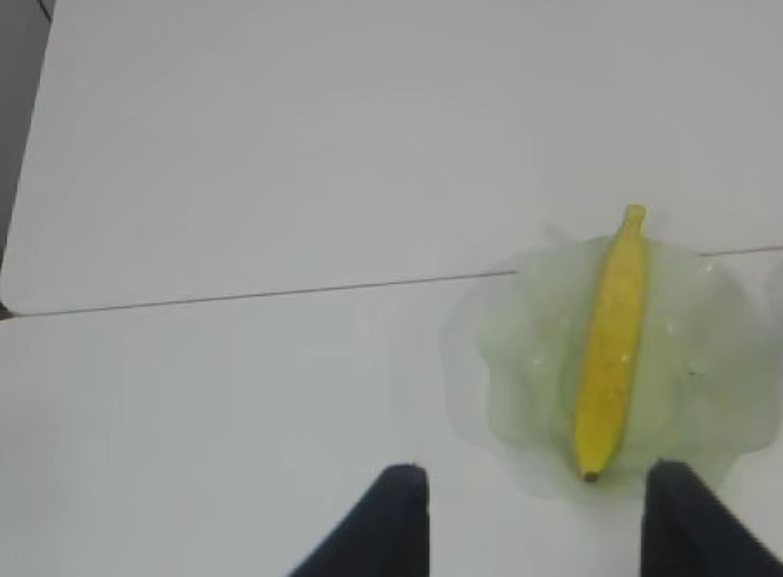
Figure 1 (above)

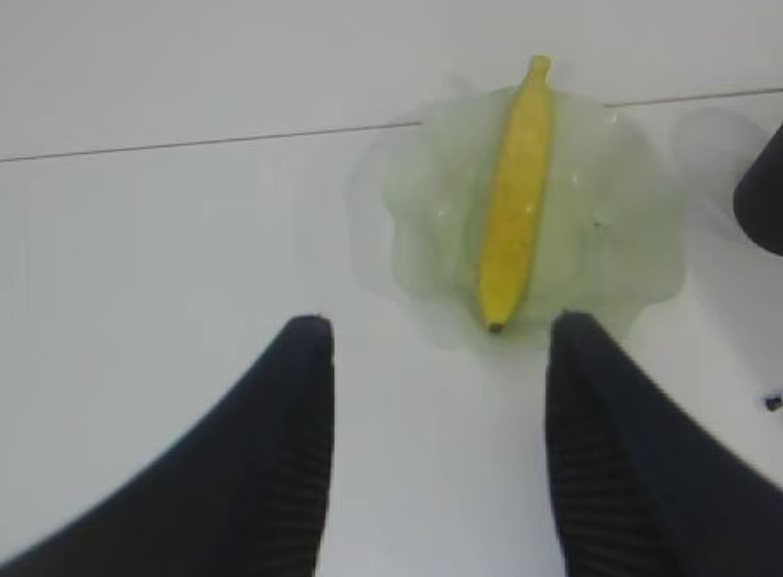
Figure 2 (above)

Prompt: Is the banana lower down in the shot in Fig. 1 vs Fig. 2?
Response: yes

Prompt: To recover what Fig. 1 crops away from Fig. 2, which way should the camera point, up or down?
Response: down

